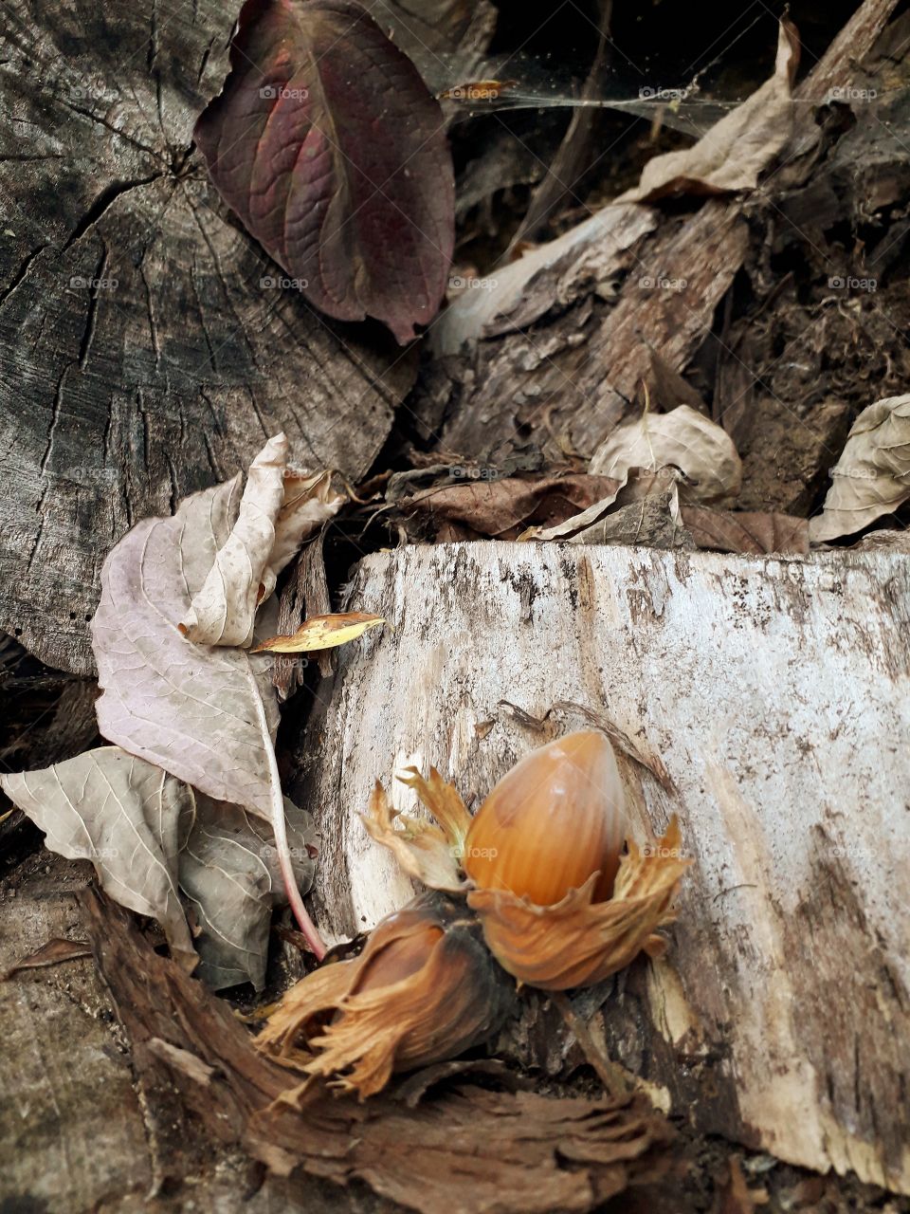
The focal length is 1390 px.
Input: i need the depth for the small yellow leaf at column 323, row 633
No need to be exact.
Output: Roughly 19 centimeters.
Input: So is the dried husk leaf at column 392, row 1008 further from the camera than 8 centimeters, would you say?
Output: Yes.
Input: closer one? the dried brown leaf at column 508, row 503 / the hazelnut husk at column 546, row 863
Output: The hazelnut husk.
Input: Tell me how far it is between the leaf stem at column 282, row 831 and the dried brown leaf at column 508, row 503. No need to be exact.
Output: Roughly 6 centimeters.
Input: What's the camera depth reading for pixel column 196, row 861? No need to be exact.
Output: Roughly 18 centimeters.
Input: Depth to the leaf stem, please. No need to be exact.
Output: Roughly 18 centimeters.
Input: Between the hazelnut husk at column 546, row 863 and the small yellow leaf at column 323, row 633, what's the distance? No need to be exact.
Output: Roughly 5 centimeters.
